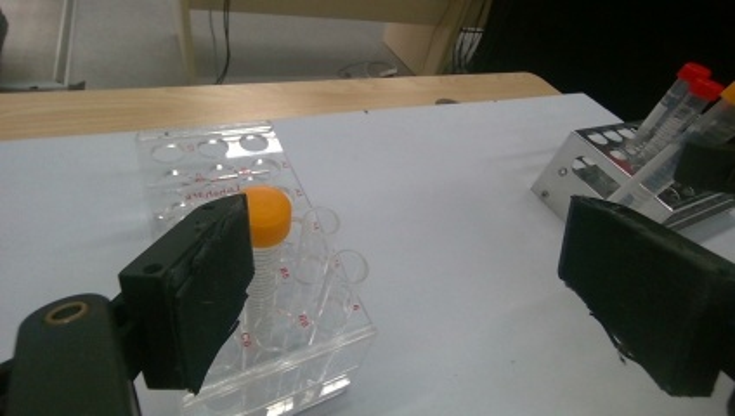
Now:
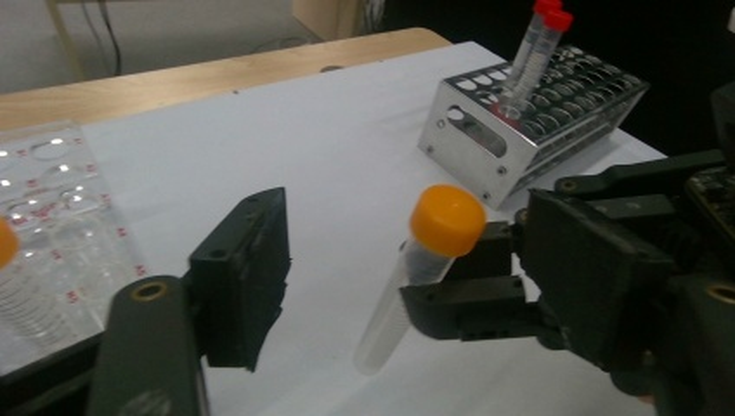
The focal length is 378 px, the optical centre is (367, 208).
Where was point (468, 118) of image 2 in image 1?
[593, 171]
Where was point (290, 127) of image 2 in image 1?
[414, 151]
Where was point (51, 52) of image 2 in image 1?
[171, 49]
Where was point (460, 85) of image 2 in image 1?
[591, 139]
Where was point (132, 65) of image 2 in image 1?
[236, 68]
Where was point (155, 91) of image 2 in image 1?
[293, 99]
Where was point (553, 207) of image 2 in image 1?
on the gripper
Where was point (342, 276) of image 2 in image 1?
[462, 300]
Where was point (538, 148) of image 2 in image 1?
[673, 212]
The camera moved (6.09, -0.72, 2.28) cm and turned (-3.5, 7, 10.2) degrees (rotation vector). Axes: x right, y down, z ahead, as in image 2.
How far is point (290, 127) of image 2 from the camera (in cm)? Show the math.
Same point in image 1: (414, 151)
Lens distortion: small
Without the rotation = (414, 151) rotated by (3.5, -7, -10.2) degrees = (355, 124)
Shift in x = 355 − 290 = 65 px
Pixels from centre = 355 − 367 = -12 px
Depth = (focal length × move right − pixels from centre × move ahead) ÷ shift = (378 × 6.09 − (-12) × 2.28) ÷ 65 = (2302.02 − (-27.36)) ÷ 65 = 2329.38 ÷ 65 = 35.8 cm
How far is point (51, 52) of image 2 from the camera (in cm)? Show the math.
Same point in image 1: (171, 49)
Lens distortion: small
Without the rotation = (171, 49) rotated by (3.5, -7, -10.2) degrees = (71, 53)
Shift in x = 71 − 51 = 20 px
Pixels from centre = 71 − 367 = -296 px
Depth = (focal length × move right − pixels from centre × move ahead) ÷ shift = (378 × 6.09 − (-296) × 2.28) ÷ 20 = (2302.02 − (-674.88)) ÷ 20 = 2976.9 ÷ 20 = 148.8 cm
